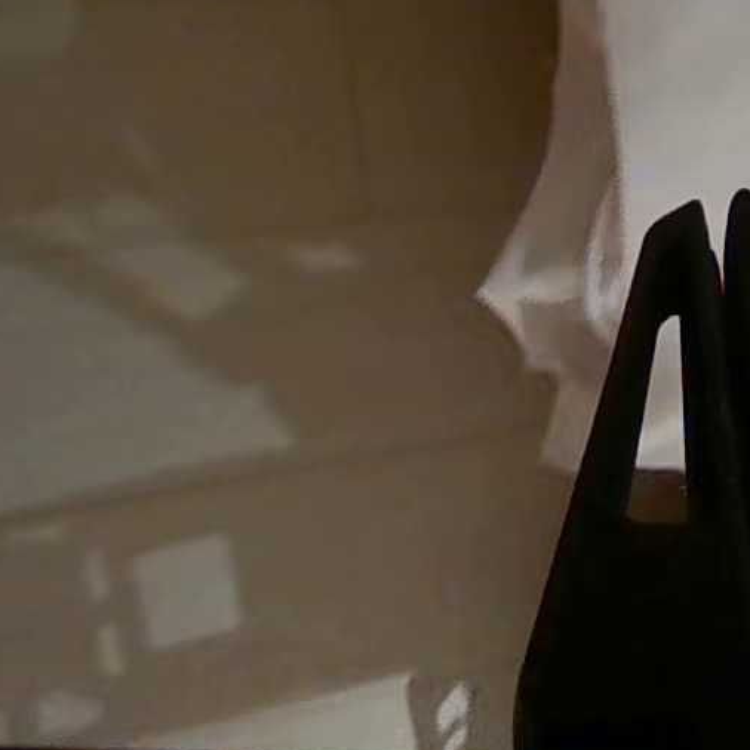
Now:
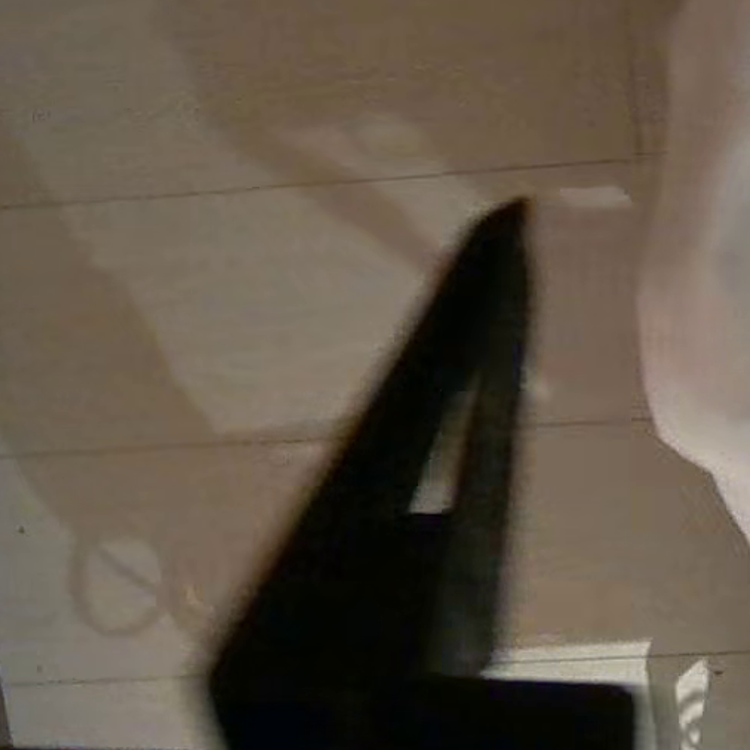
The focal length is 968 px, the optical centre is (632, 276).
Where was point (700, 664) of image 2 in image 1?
[458, 688]
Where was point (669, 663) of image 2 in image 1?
[430, 693]
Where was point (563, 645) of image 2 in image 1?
[318, 698]
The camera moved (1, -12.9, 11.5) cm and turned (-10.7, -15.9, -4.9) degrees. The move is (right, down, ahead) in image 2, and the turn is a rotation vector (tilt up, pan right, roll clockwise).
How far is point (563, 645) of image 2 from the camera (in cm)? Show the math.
In image 1: (318, 698)
Lens distortion: small
Without the rotation = (318, 698) rotated by (10.7, 15.9, 4.9) degrees = (583, 467)
Parallax in y = 467 - 645 = -178 px
Pixels from centre = 467 - 276 = 191 px
Depth = (focal length · move down - pixels from centre · move ahead) / parallax = (968 · (-12.9) - 191 · 11.5) / (-178) = (-12487.2 - 2196.5) / (-178) = -14683.7 / (-178) = 82.5 cm
